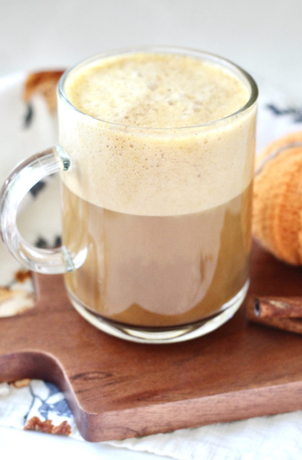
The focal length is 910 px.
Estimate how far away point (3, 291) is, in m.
0.41
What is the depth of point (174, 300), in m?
0.35
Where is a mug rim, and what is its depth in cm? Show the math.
Position in the image: (163, 51)
Edges: (58, 82), (257, 87)
Size in the image = sqrt((257 - 58)^2 + (87 - 82)^2) = 199 px
True size: about 8.0 cm
Depth = focal length * true size / size in the image = 910 * 8.0 / 199 = 36.6 cm
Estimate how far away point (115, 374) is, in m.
0.35
